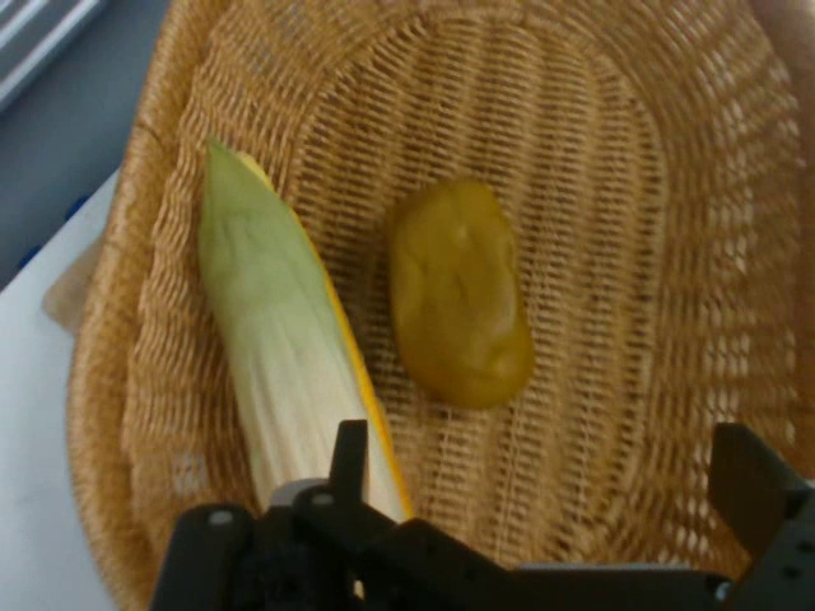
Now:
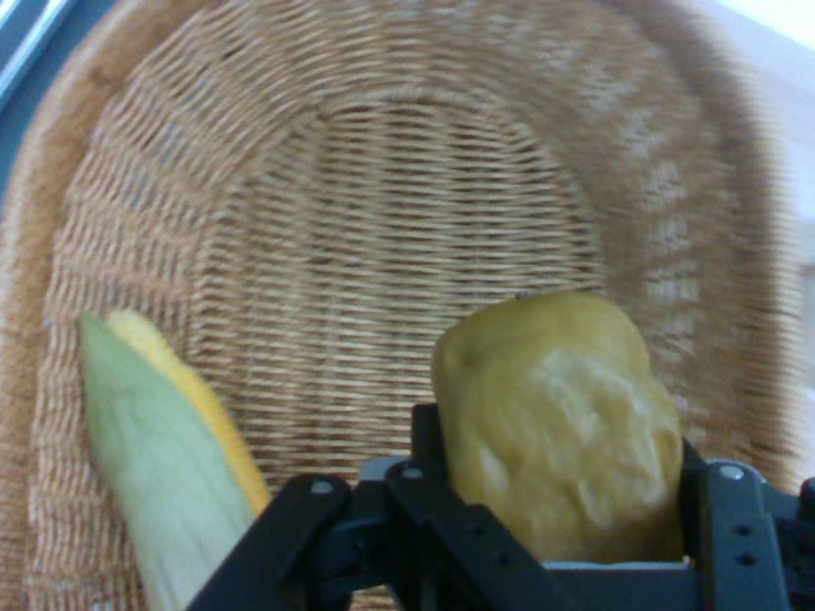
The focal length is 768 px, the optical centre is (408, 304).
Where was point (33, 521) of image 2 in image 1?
[141, 310]
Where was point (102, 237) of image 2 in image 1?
[227, 87]
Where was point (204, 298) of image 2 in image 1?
[304, 164]
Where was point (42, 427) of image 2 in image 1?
[160, 232]
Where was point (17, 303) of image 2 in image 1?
[162, 111]
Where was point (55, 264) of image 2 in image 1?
[192, 92]
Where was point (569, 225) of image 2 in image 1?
[639, 151]
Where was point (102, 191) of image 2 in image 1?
[234, 46]
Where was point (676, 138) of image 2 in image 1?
[749, 74]
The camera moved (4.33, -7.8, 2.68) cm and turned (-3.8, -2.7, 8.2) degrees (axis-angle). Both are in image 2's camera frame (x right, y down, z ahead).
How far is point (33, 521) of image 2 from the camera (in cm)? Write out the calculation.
Same point in image 1: (141, 310)
Lens distortion: small
With the camera's turn undone = (141, 310) rotated by (3.8, 2.7, -8.2) degrees = (181, 294)
Parallax in y = 294 − 521 = -227 px
Pixels from centre = 294 − 304 = -10 px
Depth = (focal length × move down − pixels from centre × move ahead) / parallax = (768 × (-7.8) − (-10) × 2.68) / (-227) = (-5990.4 − (-26.8)) / (-227) = -5963.6 / (-227) = 26.3 cm
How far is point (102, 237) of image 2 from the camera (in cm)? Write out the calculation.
Same point in image 1: (227, 87)
Lens distortion: small
With the camera's turn undone = (227, 87) rotated by (3.8, 2.7, -8.2) degrees = (229, 60)
Parallax in y = 60 − 237 = -177 px
Pixels from centre = 60 − 304 = -244 px
Depth = (focal length × move down − pixels from centre × move ahead) / parallax = (768 × (-7.8) − (-244) × 2.68) / (-177) = (-5990.4 − (-653.92)) / (-177) = -5336.48 / (-177) = 30.1 cm
